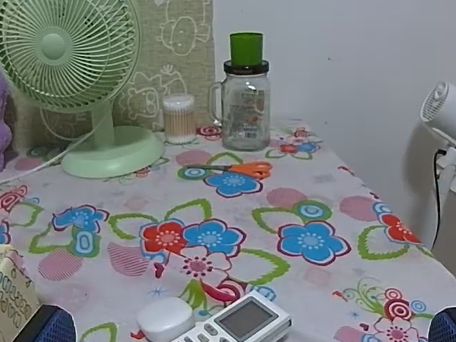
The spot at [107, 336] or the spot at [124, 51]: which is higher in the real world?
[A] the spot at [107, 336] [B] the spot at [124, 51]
B
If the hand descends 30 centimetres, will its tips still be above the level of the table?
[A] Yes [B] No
B
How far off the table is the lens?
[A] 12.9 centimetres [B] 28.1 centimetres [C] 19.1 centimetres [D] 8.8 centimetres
B
